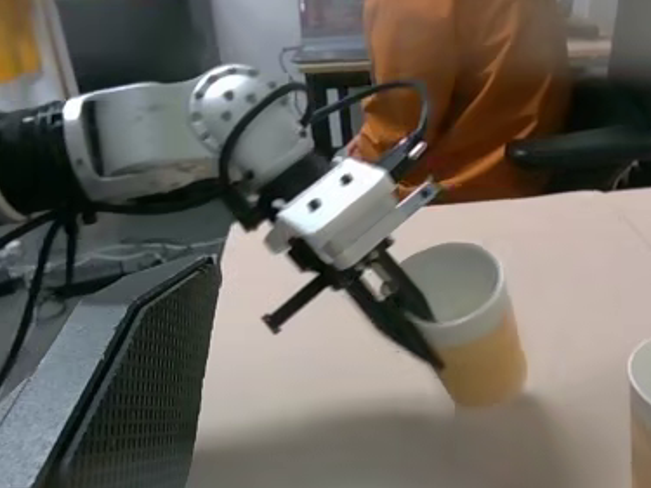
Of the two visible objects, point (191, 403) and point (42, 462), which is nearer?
point (42, 462)

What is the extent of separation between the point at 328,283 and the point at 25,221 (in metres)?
0.168

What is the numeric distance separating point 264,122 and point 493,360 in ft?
0.608

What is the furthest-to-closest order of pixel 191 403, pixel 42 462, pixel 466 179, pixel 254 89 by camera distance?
1. pixel 466 179
2. pixel 254 89
3. pixel 191 403
4. pixel 42 462

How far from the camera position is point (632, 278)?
54.6cm

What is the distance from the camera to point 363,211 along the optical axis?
0.343 m

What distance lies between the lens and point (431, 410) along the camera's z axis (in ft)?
1.415

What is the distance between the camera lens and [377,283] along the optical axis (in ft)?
1.363

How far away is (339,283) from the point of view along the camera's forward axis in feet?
1.217

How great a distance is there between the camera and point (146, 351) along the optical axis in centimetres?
7.9

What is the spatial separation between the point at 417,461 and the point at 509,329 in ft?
0.305

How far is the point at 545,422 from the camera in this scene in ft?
1.351

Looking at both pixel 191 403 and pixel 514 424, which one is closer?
pixel 191 403

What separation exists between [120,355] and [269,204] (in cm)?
30.2

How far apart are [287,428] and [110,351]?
37.1cm

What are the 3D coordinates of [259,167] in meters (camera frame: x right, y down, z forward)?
(-0.034, -0.040, 0.362)

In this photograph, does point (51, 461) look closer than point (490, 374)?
Yes

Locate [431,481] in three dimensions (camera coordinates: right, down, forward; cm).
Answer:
(6.0, 13.3, 38.4)

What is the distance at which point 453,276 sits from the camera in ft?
1.389

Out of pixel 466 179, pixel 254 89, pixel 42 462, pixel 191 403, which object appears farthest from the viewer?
pixel 466 179

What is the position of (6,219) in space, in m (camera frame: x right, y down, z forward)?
(-0.168, -0.013, 0.378)

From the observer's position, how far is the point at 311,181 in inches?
14.69
